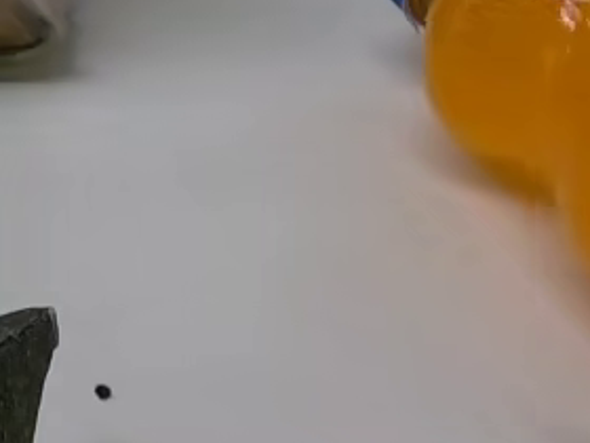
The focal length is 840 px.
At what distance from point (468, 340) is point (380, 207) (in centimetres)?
3.6

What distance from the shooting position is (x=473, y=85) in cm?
16.8

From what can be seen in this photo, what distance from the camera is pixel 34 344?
0.095m

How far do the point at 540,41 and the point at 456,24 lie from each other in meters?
0.019

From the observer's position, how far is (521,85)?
0.162m

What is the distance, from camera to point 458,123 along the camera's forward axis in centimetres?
17.5

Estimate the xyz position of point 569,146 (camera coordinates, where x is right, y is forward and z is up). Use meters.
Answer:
(0.049, 0.153, 0.013)

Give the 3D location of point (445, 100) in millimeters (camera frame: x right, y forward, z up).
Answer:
(31, 175, 25)

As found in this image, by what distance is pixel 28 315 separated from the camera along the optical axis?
97 mm

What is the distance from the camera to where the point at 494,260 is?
15.7 cm

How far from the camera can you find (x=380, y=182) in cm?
17.2

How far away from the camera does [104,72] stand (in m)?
0.195

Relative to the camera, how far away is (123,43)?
204 millimetres

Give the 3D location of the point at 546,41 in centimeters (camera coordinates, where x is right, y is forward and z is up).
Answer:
(4.5, 15.4, 3.2)
